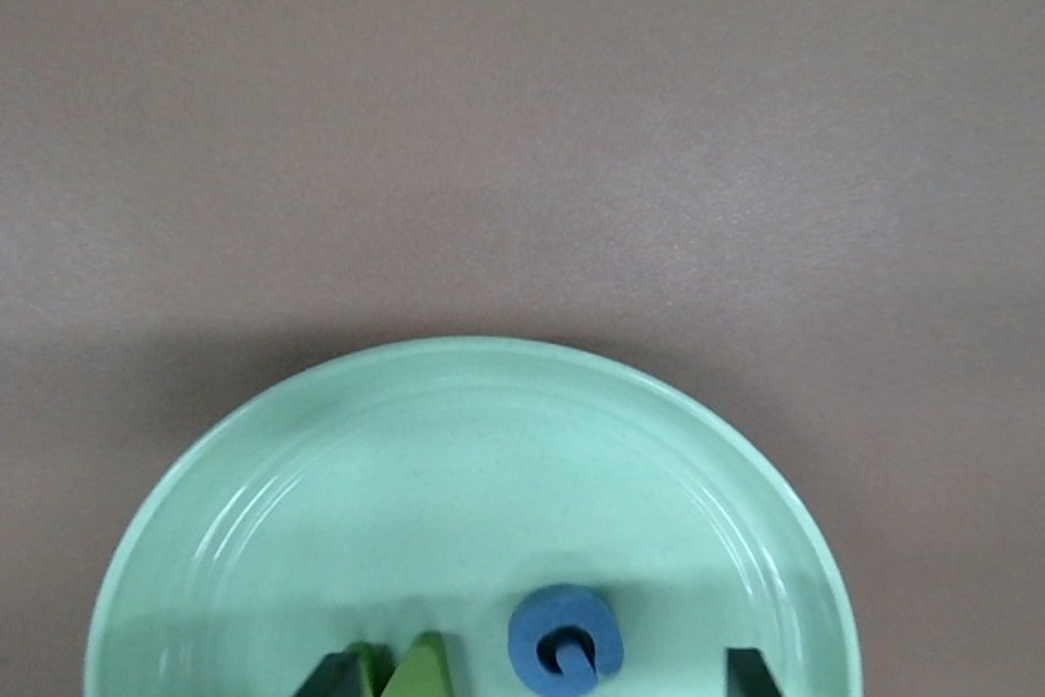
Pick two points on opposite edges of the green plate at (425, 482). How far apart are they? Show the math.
Physical size: about 18.4 cm
Edge pixels: (101, 592), (844, 592)
Apparent size = 844 - 101 = 743 px
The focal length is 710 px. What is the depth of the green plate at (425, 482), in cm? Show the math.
Distance from the camera = focal length * physical size / apparent size = 710 * 18.4 / 743 = 17.6 cm
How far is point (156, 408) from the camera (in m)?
0.189
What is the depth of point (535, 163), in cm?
18.3
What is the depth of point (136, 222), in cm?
18.2
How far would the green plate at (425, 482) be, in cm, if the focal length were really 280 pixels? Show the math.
Distance from the camera = focal length * physical size / apparent size = 280 * 18.4 / 743 = 6.9 cm
